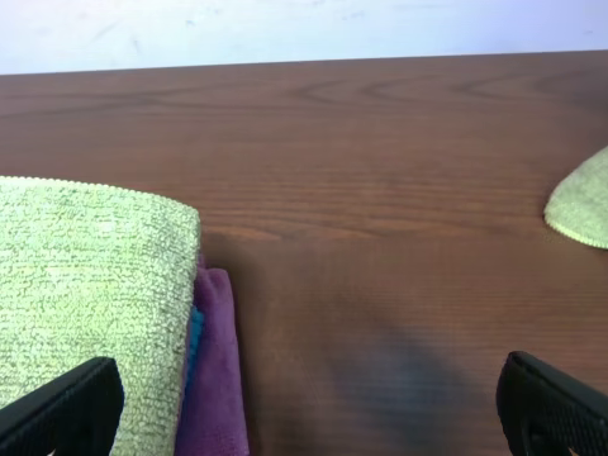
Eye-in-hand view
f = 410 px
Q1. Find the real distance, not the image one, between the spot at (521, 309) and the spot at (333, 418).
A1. Close to 142 mm.

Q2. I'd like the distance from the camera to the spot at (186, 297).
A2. About 185 mm.

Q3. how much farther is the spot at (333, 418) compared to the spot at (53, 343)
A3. About 61 mm further away.

